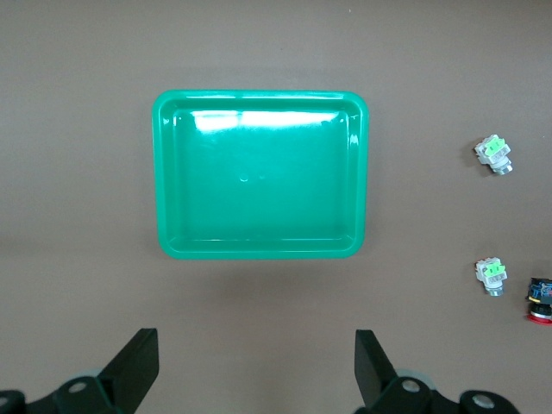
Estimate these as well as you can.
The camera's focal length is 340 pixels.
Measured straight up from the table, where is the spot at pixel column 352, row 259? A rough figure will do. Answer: around 0 cm
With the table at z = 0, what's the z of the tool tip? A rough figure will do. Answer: around 41 cm
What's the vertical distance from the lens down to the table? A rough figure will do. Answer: around 56 cm
